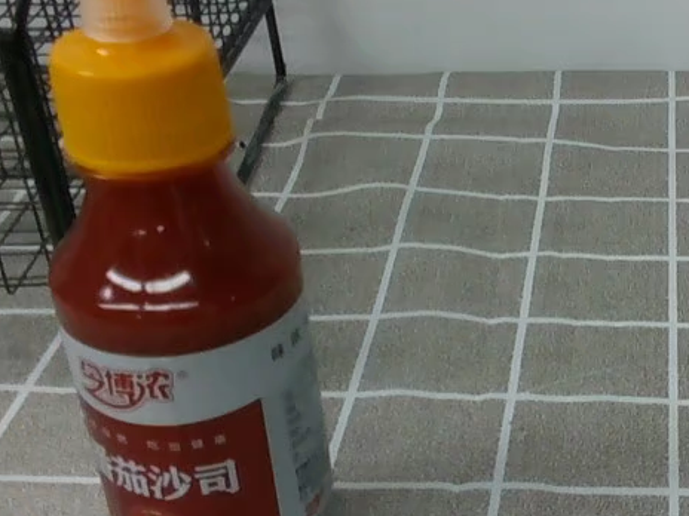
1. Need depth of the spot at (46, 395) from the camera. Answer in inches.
~17.2 in
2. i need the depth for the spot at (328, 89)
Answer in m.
~0.602 m
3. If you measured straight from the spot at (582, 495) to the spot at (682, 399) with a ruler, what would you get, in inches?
~1.9 in
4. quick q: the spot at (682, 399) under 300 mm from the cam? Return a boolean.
False
